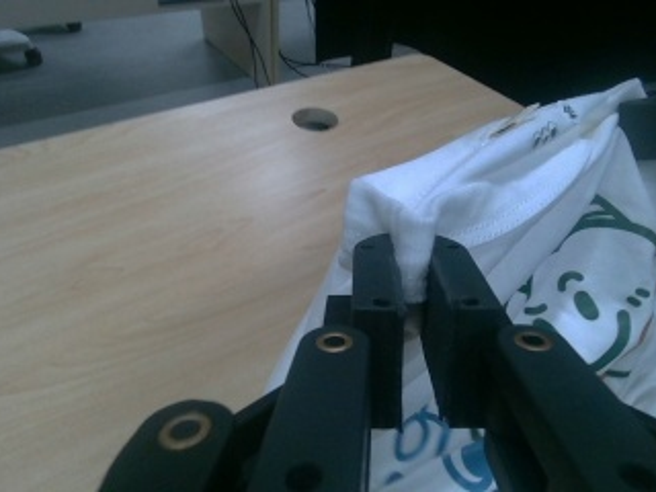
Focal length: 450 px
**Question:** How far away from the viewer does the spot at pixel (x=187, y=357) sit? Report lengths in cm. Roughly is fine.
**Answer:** about 27 cm

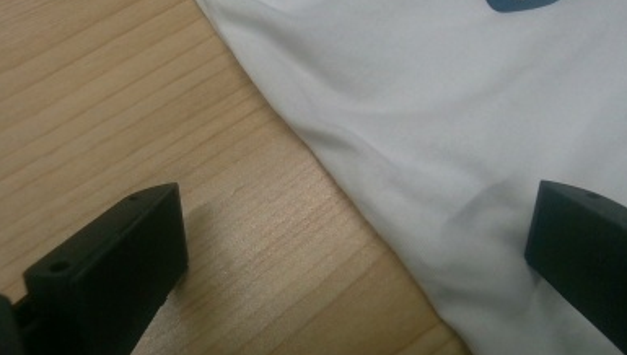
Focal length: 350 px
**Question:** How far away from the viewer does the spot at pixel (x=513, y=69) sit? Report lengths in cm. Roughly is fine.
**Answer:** about 12 cm

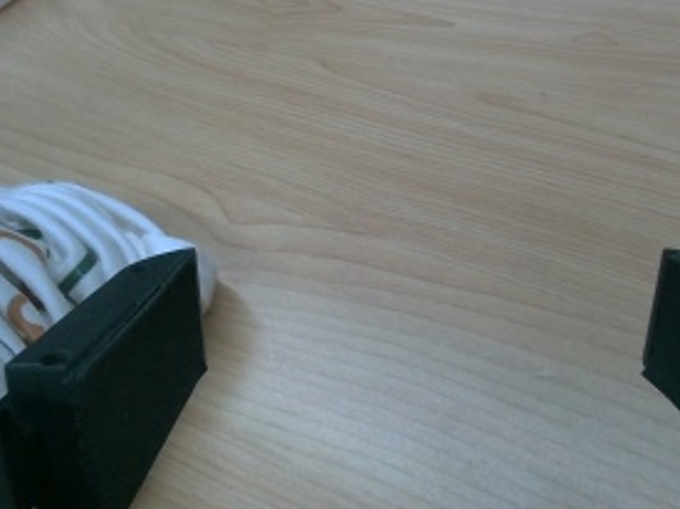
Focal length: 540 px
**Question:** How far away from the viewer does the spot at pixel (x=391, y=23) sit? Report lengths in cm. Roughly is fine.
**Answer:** about 30 cm

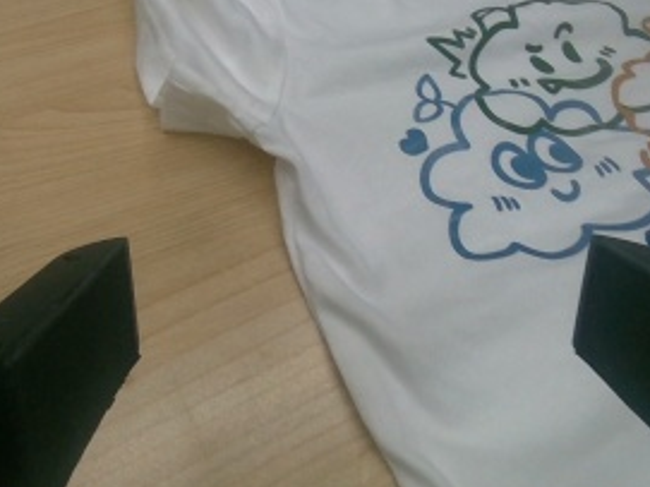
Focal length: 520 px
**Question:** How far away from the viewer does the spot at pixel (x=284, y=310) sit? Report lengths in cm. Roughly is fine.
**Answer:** about 18 cm

